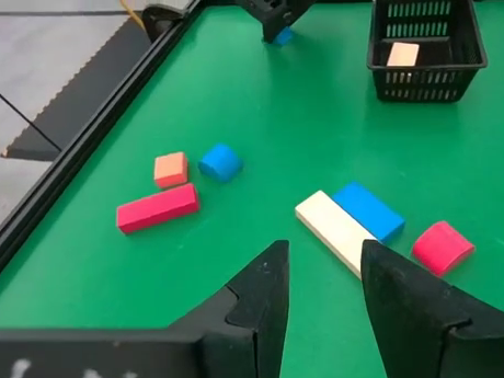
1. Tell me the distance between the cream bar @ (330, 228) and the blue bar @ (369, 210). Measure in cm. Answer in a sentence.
In the real scene, the cream bar @ (330, 228) and the blue bar @ (369, 210) are separated by 3.7 cm, point to point.
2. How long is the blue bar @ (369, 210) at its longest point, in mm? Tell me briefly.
The estimated length of the blue bar @ (369, 210) is 61 mm.
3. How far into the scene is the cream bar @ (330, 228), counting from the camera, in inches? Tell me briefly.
The depth of the cream bar @ (330, 228) is 11.4 in.
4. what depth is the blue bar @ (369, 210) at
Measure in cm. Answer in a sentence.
In this image, the depth of the blue bar @ (369, 210) is roughly 29.7 cm.
